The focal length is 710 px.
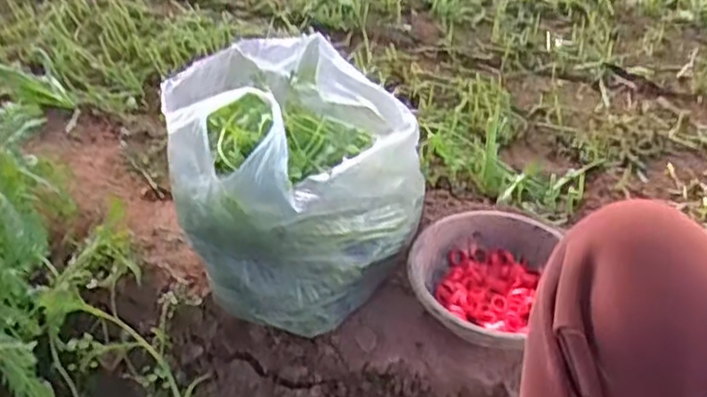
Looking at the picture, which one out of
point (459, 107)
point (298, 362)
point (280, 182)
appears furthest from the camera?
point (459, 107)

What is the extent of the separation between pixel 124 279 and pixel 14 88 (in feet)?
1.610

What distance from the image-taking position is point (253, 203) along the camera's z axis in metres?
0.668

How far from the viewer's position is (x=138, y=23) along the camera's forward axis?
5.046 feet

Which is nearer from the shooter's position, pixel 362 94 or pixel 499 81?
pixel 362 94

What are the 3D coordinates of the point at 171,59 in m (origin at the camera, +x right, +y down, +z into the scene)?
(-0.361, -0.277, 1.399)

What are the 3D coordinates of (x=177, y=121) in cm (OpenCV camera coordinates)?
(-18.2, -8.0, 72.8)

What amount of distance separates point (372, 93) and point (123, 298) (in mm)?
407

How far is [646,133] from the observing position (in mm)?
1186

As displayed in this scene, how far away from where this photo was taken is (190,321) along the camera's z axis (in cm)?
85.5

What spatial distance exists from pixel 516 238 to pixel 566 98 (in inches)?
19.58

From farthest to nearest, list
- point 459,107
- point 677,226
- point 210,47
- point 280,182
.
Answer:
1. point 210,47
2. point 459,107
3. point 280,182
4. point 677,226

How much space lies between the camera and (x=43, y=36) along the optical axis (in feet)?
4.674

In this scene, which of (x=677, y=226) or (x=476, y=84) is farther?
(x=476, y=84)

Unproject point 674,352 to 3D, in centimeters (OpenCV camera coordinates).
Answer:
(24.0, 11.5, 52.7)

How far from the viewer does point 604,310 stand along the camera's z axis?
51.1 centimetres

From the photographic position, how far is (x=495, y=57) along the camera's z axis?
4.601ft

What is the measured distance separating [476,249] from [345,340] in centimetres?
19.6

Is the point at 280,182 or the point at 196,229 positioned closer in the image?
the point at 280,182

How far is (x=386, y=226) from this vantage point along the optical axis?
780mm

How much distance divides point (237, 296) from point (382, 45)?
773mm

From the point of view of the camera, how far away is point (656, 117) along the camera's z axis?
1222mm

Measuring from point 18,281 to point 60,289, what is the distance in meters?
0.046
